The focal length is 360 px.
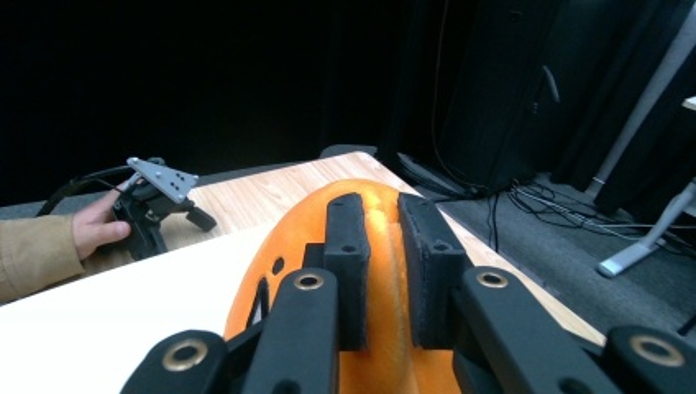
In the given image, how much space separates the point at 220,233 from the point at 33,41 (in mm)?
1036

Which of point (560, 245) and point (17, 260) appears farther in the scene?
point (560, 245)

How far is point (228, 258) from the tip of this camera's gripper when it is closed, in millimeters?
242

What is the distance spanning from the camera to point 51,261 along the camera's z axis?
39.6 centimetres

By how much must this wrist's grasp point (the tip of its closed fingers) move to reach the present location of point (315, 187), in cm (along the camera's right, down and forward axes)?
(-6.7, -2.3, 54.7)

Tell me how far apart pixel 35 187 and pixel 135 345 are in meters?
1.427

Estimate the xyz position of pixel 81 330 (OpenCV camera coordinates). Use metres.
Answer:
(-0.187, 0.094, 0.249)

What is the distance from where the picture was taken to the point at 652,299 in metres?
1.378

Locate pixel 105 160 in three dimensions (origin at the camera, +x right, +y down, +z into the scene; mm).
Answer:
(-908, -138, 1332)

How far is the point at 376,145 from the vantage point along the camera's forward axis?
1907 millimetres

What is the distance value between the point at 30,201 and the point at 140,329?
4.772 feet

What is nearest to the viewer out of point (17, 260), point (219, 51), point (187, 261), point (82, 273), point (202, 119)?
point (187, 261)

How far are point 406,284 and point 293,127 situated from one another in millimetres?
1602

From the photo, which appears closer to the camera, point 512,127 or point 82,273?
point 82,273

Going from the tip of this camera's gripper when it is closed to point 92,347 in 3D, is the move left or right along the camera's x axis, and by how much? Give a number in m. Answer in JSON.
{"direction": "left", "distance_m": 0.184}

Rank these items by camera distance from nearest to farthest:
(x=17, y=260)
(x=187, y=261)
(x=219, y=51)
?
(x=187, y=261)
(x=17, y=260)
(x=219, y=51)

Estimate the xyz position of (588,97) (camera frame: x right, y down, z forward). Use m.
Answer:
(1.227, -0.505, 1.804)

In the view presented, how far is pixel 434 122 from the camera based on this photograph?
174.3cm

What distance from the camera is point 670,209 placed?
148.7 cm

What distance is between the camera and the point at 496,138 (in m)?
1.593

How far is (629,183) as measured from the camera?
171.1cm

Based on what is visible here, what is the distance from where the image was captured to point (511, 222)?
5.568 feet

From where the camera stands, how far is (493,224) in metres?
1.676

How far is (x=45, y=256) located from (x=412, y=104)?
1.600 metres

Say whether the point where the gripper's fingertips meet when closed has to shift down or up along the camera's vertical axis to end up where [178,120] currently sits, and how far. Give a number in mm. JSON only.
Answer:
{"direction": "up", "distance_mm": 299}

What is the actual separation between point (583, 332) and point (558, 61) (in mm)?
1358
